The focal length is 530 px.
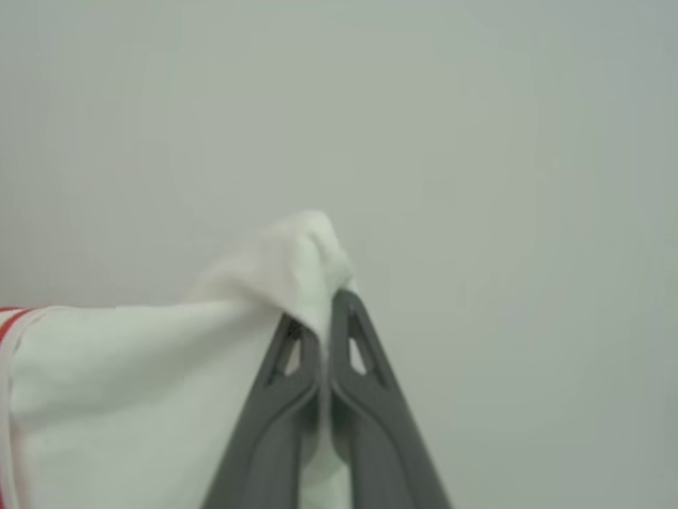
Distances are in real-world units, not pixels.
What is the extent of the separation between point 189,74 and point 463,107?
0.157 meters

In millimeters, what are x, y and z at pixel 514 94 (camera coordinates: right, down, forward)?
(96, -87, 290)

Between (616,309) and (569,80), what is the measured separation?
0.128m

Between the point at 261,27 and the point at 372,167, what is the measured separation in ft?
0.329

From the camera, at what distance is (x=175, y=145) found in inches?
12.15

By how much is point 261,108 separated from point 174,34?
6.5cm

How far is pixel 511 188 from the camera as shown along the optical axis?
11.67 inches

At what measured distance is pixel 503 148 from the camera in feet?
0.965

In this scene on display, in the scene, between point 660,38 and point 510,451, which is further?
point 510,451

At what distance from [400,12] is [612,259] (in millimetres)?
180

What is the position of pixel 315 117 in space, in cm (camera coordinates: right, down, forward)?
(-1.3, -7.9, 30.2)

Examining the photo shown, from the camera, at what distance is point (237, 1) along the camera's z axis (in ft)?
0.967

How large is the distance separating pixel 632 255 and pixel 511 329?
0.077 meters

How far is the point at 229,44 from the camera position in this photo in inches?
11.76

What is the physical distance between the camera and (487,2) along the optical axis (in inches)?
11.26

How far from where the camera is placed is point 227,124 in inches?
12.03

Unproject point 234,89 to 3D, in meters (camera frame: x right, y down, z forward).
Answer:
(-0.060, -0.095, 0.302)

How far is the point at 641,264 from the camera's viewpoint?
0.954 ft

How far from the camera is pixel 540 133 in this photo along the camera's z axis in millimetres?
291
